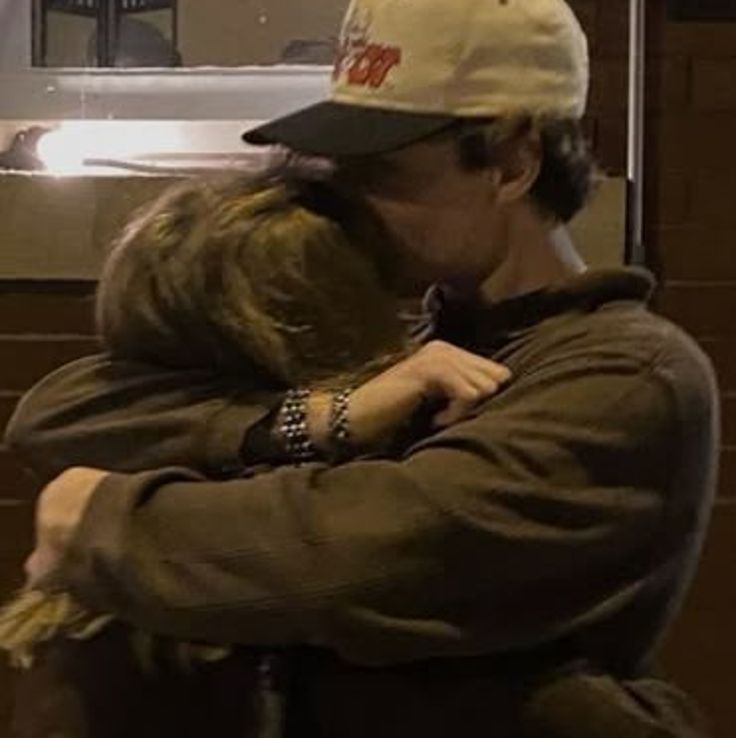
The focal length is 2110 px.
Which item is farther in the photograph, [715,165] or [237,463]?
[715,165]

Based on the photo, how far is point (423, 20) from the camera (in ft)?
6.01

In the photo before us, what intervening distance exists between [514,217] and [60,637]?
542 millimetres

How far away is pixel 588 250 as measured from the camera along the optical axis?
302cm

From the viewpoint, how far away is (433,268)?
1.87m

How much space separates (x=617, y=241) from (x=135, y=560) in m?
1.49

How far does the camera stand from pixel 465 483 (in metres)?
1.66

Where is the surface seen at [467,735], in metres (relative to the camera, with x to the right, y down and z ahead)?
(0.08, 0.30, 1.74)

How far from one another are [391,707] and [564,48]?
60 centimetres

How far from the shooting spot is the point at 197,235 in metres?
1.80

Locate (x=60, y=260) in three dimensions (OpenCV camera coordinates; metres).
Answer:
(-0.44, -0.15, 3.03)

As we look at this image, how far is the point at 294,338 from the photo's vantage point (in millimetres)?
1782

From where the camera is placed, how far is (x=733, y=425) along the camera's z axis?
3066 mm

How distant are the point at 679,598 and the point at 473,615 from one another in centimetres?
25

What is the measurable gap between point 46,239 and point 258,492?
1.41m

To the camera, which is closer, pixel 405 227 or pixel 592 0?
pixel 405 227

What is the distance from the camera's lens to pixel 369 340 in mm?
1820

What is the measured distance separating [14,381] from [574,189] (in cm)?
135

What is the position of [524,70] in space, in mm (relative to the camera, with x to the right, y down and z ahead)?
(135, -258, 1845)

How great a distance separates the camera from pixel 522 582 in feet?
5.52

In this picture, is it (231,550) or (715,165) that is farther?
(715,165)
